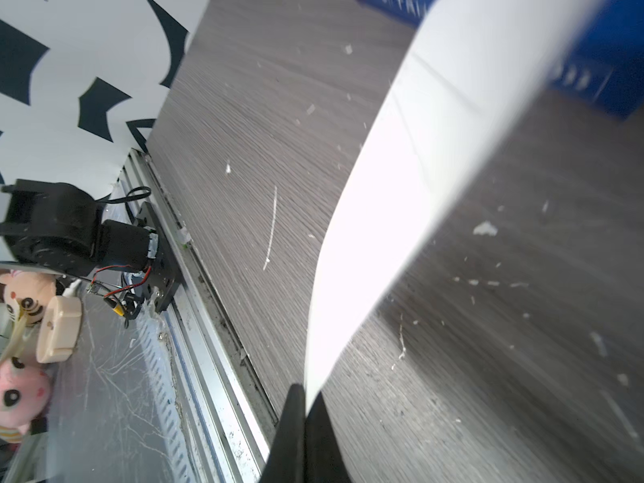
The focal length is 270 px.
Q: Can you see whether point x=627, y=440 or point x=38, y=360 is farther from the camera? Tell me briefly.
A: Point x=38, y=360 is deeper.
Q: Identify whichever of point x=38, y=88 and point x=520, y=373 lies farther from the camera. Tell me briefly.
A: Point x=38, y=88 is farther.
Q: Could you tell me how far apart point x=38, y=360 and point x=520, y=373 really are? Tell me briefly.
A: Best guess: 78.8 cm.
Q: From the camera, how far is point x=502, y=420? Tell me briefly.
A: Roughly 13.3 cm.
